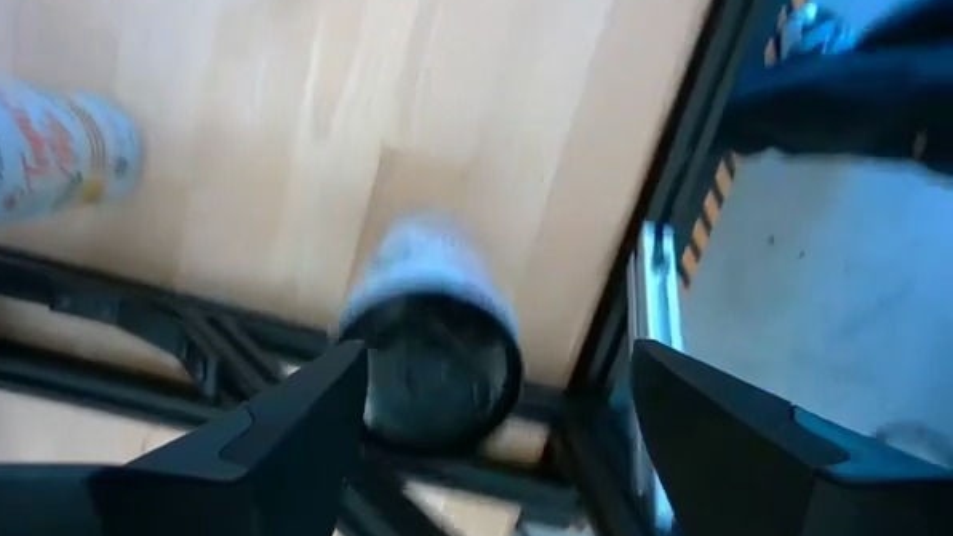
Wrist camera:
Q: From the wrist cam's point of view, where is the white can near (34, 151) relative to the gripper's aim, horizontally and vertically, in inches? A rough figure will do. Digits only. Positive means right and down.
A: -7, -1
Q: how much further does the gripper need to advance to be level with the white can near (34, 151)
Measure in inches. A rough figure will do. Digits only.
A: 4
